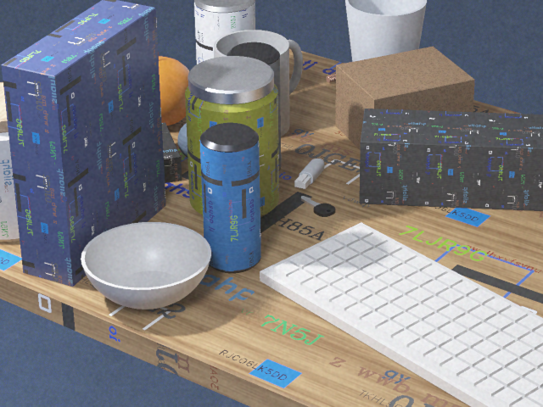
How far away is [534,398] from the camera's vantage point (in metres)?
1.296

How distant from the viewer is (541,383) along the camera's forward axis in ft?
4.309

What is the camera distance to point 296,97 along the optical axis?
1.822 meters

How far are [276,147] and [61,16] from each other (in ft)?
7.877

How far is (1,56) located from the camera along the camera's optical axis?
368.0cm

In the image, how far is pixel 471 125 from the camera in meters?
1.601

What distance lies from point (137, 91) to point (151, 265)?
0.535 feet

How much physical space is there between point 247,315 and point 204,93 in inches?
8.74

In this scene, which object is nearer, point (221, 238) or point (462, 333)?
point (462, 333)

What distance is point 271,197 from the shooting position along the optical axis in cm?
158.0

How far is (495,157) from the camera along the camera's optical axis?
5.137 ft

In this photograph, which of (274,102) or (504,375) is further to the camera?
(274,102)

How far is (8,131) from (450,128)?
0.442 m

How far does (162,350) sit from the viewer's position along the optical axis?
4.610ft

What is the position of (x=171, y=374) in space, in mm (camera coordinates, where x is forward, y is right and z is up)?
(2595, -160, -275)

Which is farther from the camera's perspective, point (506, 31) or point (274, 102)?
point (506, 31)

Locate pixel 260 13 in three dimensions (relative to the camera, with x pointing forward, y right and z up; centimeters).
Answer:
(387.5, -2.5, 45.5)
